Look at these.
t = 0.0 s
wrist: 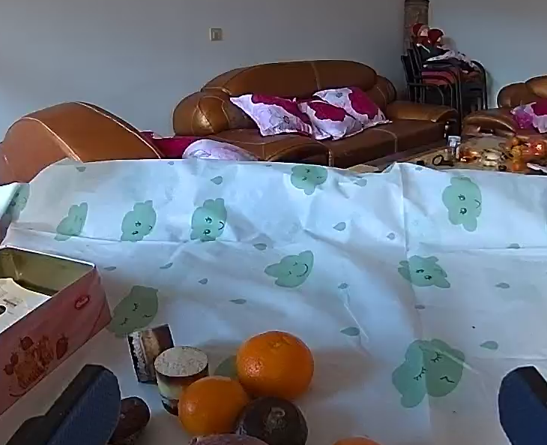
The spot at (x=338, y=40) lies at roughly 13 ft from the camera.
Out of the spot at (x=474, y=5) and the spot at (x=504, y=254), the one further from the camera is the spot at (x=474, y=5).
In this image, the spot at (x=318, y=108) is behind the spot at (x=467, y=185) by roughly 8 ft.
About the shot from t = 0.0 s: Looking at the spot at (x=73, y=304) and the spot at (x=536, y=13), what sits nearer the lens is the spot at (x=73, y=304).
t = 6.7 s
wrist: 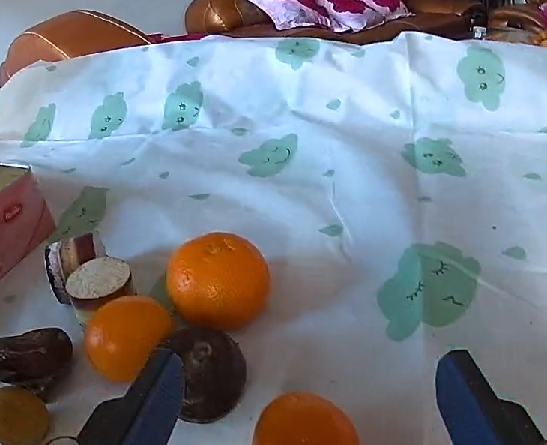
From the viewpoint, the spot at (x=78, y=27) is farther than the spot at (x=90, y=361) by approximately 4 ft.
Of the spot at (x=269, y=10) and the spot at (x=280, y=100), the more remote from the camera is the spot at (x=269, y=10).
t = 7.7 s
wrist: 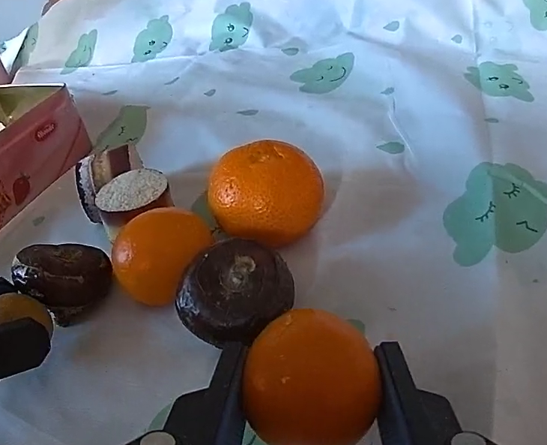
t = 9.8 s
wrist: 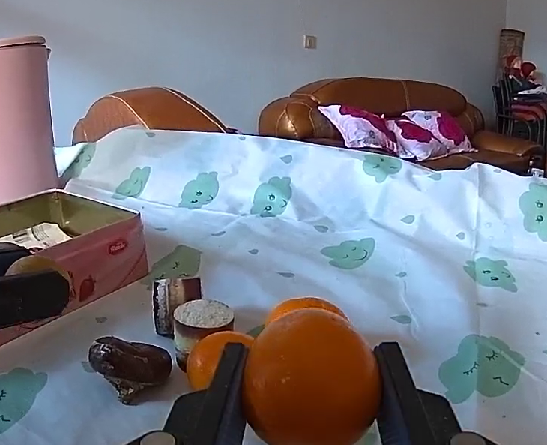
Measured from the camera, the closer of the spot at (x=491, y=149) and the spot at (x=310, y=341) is the spot at (x=310, y=341).
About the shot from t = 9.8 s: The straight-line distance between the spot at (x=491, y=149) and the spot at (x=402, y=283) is 11 ft.
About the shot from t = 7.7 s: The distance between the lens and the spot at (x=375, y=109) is 1 ft.
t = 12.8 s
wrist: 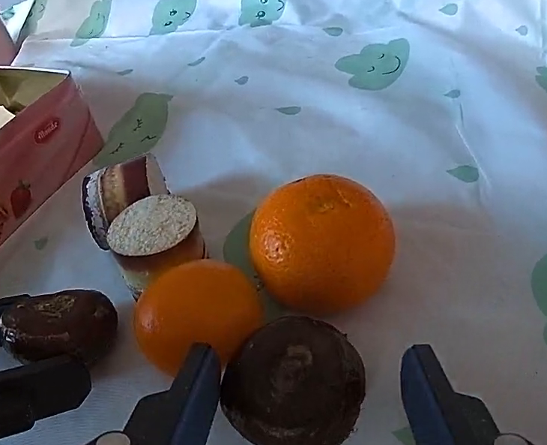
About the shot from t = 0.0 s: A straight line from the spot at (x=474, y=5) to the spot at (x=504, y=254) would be 15 ft long.
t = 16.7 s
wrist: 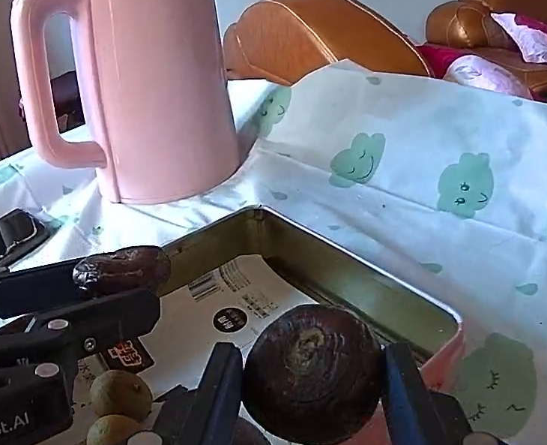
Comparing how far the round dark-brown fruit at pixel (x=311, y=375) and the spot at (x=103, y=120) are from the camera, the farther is the spot at (x=103, y=120).
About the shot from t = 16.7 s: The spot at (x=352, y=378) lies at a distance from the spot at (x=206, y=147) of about 1 ft.
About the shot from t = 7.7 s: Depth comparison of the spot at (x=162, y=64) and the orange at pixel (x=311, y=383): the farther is the spot at (x=162, y=64).
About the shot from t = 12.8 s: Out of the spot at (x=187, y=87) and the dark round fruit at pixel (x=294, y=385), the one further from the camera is the spot at (x=187, y=87).
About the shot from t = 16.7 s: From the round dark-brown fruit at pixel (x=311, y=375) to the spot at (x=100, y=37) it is 1 ft.
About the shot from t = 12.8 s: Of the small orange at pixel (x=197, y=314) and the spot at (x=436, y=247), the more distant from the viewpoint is the spot at (x=436, y=247).
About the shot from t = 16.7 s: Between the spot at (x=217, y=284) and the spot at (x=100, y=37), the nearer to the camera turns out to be the spot at (x=217, y=284).
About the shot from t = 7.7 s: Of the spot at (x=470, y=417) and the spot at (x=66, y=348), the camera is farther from the spot at (x=66, y=348).
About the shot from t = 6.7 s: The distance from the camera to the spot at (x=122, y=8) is 8 ft.
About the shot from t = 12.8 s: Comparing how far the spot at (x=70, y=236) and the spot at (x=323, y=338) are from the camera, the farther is the spot at (x=70, y=236).
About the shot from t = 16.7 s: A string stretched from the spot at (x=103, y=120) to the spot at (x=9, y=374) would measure 1 ft.
